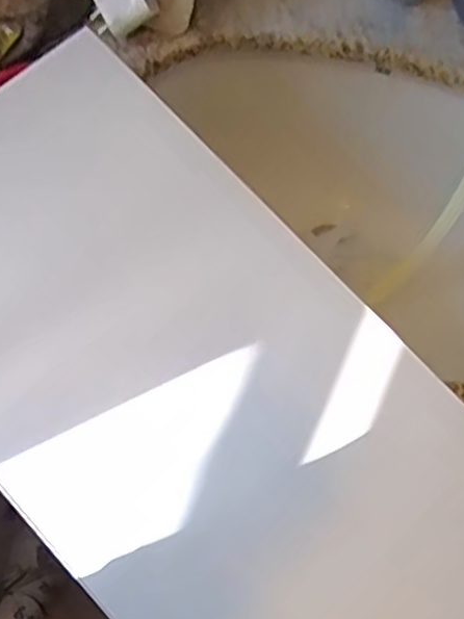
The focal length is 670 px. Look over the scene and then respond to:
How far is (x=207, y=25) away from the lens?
0.71m

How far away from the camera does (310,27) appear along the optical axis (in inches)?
27.99

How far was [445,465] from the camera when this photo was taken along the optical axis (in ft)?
1.59

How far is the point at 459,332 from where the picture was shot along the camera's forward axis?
76.8cm

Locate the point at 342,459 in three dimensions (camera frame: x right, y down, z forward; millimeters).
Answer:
(84, 116, 489)

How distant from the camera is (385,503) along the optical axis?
478 millimetres

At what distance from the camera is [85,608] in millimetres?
1224

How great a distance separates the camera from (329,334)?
538 mm

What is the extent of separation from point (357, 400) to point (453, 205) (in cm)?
31.5

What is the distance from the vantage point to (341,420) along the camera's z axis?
1.637ft

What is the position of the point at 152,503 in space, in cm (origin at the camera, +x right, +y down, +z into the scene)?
(-5.8, 14.5, 47.1)

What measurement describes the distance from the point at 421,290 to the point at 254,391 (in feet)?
1.15

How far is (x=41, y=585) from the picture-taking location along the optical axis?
1260mm

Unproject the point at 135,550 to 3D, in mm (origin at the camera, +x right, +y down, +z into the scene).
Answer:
(-69, 177, 455)
